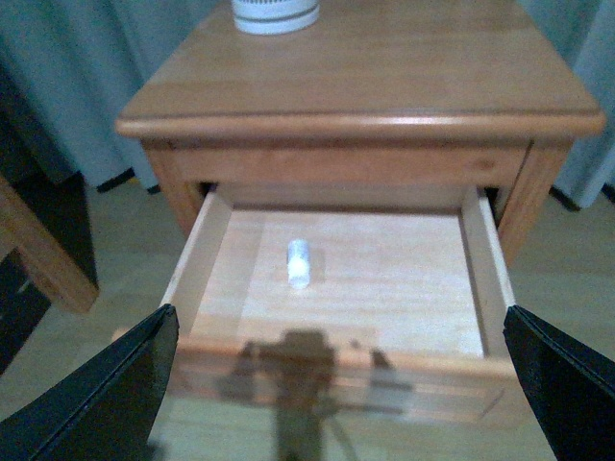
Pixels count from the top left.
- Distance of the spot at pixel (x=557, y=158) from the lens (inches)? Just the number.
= 14.9
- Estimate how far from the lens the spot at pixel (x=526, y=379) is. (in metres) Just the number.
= 0.092
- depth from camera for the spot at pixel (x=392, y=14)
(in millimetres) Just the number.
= 558
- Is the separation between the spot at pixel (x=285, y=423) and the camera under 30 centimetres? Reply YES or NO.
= NO
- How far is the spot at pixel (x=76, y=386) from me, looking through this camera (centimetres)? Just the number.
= 6.9
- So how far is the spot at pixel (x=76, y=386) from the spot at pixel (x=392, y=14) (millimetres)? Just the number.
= 625
